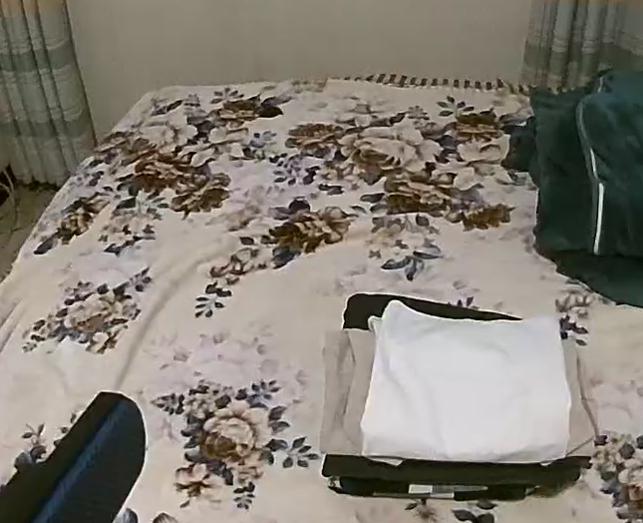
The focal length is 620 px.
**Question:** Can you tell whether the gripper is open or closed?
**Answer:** No, only one dark part that may belong to the gripper is in view at the lower left, so it isn't clear.

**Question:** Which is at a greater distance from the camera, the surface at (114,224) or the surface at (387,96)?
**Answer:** The surface at (387,96).

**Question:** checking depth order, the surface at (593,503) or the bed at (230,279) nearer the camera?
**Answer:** Pretty sure it's the surface at (593,503).

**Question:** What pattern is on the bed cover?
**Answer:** It has a floral pattern of brown and cream flowers with dark leaves on a pale background.

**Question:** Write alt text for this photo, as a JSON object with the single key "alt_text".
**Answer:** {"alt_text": "A stack of folded clothes with a white one on top, and a dark green garment, lying on a bed with a flowered cover."}

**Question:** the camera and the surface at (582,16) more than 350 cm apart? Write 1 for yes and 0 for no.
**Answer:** 0

